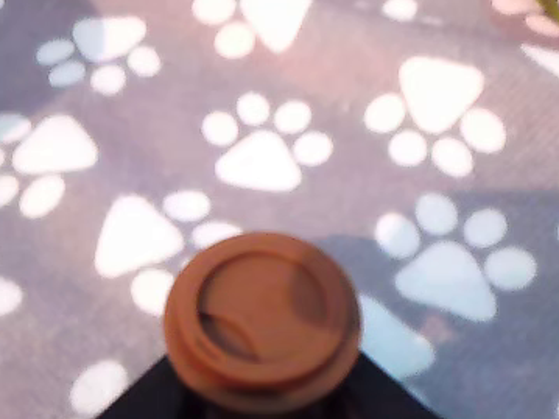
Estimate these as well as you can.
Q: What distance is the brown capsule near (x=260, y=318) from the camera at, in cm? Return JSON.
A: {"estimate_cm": 10.4}
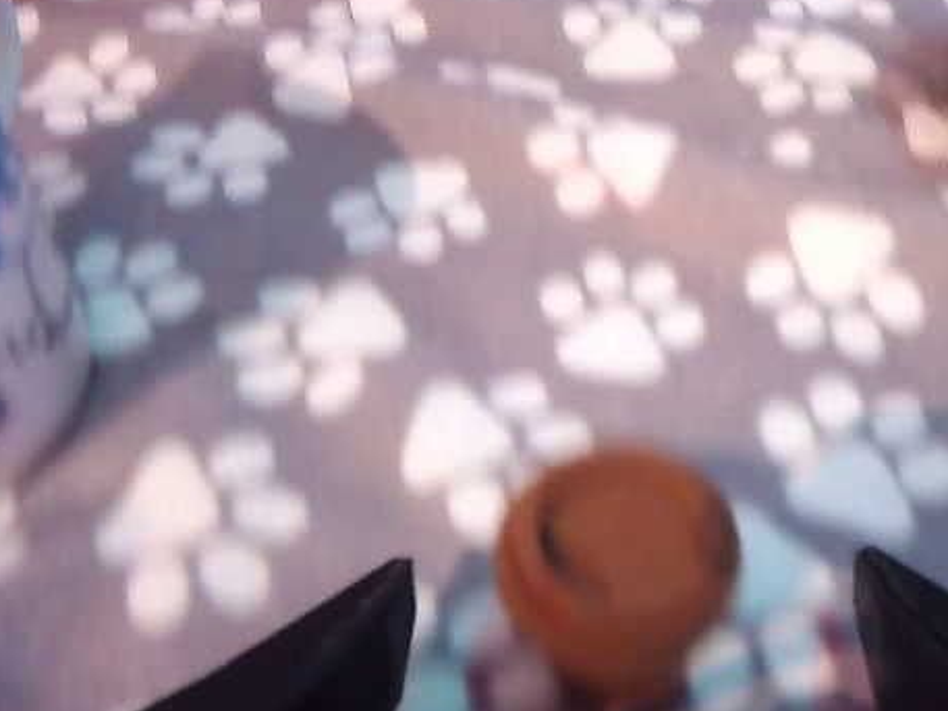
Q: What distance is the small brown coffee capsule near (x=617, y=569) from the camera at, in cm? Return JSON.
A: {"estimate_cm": 11.0}
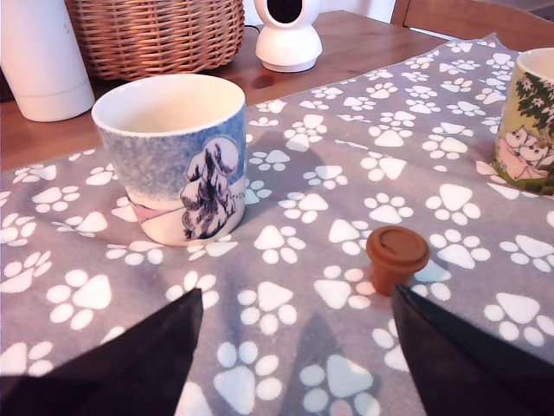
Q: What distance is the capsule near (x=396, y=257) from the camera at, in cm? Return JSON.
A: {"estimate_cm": 18.5}
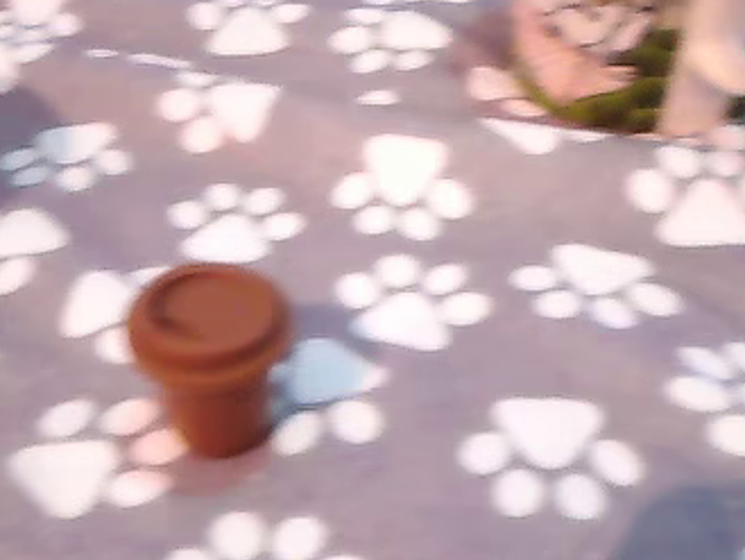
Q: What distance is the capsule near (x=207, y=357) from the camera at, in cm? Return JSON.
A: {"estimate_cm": 17.2}
